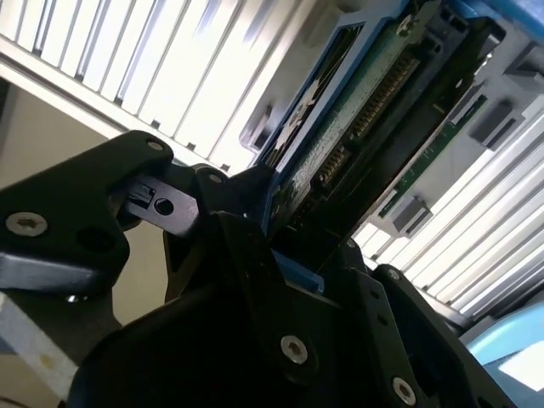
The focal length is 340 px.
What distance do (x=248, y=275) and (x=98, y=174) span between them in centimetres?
4.7

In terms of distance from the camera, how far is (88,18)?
297 millimetres

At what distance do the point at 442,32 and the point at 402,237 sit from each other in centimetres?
30.2

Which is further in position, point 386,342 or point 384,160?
point 384,160

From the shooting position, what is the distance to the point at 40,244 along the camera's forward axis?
63mm

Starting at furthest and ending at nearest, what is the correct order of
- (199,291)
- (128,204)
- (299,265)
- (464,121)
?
(464,121) → (299,265) → (128,204) → (199,291)

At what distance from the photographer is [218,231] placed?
9.1cm

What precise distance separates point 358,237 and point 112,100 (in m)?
0.294

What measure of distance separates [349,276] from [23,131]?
151.5cm

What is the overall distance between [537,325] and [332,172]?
39.1 cm

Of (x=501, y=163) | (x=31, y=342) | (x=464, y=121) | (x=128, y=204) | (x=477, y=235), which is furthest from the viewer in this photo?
(x=477, y=235)

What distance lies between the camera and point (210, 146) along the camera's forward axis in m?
0.343

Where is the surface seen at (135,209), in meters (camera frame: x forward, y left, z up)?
(0.102, 0.041, -0.002)

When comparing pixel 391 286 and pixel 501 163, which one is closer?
pixel 391 286

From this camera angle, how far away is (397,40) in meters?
0.109

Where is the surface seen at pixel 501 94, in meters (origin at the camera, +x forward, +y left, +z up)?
(0.291, -0.201, 0.094)

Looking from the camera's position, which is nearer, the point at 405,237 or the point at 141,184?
the point at 141,184

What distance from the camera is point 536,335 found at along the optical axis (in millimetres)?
369

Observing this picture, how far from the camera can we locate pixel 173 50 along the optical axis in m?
0.304

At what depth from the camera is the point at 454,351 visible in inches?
3.60

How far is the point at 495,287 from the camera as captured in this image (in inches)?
15.56

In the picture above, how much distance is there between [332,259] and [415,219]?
240 mm

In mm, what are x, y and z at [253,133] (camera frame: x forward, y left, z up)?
(330, 17, 67)
